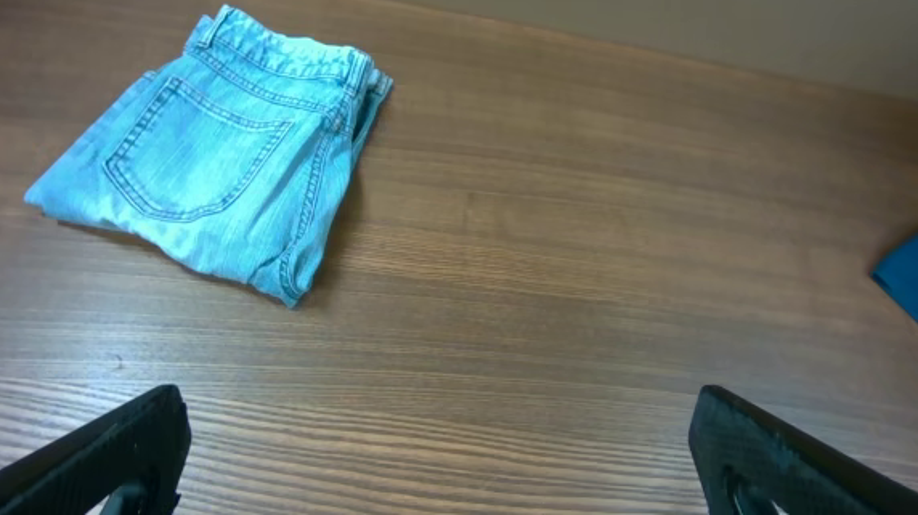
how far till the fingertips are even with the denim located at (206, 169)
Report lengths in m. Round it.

0.35 meters

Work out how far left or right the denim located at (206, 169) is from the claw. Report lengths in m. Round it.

Left: 0.20 meters

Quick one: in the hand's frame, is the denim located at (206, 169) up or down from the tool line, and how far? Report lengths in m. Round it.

Down: 0.08 meters

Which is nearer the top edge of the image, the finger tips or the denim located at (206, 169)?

The denim located at (206, 169)

